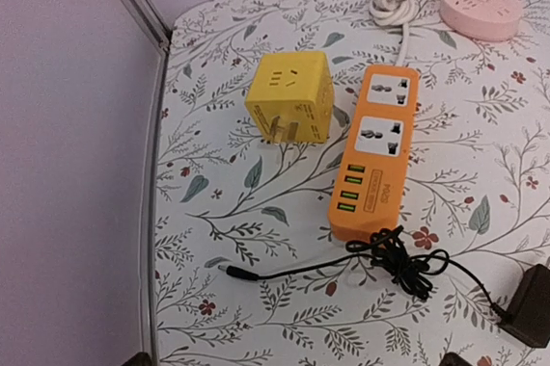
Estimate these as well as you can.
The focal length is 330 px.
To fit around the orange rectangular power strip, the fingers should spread 0.05 metres.
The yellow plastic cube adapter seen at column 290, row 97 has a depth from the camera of 0.24 metres.
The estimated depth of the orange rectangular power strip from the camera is 0.23 metres.
